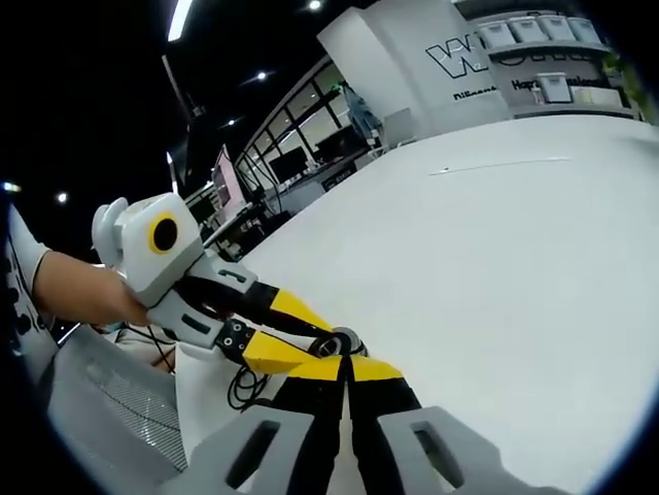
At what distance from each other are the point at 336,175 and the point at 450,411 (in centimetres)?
221.7

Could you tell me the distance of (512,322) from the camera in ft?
0.32

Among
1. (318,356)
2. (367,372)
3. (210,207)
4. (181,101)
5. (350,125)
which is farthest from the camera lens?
(210,207)

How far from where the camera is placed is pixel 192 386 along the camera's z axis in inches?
7.78

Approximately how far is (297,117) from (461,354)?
424.0 cm

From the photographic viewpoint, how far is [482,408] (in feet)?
0.23

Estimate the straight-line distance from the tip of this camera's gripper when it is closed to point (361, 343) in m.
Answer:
0.02

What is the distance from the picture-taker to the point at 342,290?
0.23 metres

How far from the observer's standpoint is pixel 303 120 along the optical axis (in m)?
3.37

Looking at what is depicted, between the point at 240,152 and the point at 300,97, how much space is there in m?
1.90

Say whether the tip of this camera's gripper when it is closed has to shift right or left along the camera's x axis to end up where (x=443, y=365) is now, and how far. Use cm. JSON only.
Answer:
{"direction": "right", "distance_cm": 5.7}

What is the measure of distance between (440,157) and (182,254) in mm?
577

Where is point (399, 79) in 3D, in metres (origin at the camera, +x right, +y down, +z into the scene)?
(0.616, -1.786, 1.657)

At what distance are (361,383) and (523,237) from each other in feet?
0.59

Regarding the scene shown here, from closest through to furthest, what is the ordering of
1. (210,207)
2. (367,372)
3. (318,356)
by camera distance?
(367,372) → (318,356) → (210,207)

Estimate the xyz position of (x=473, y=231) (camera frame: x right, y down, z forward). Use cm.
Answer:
(13.6, -2.3, 19.1)

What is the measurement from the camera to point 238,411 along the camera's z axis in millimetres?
141

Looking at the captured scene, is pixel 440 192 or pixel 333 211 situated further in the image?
pixel 333 211

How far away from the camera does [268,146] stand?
13.367 ft

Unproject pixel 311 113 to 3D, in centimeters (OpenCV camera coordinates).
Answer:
(-47.9, -242.5, 321.6)

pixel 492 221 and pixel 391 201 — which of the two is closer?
pixel 492 221

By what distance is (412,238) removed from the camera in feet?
0.79

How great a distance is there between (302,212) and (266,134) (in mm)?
4212

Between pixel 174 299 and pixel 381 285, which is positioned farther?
pixel 381 285

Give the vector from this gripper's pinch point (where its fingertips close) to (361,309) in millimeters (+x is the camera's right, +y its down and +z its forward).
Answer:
(16, -13, 62)

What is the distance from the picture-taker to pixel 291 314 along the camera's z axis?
145mm

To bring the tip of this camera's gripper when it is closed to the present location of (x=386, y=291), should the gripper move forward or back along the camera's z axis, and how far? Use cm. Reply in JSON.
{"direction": "forward", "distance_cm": 6.5}
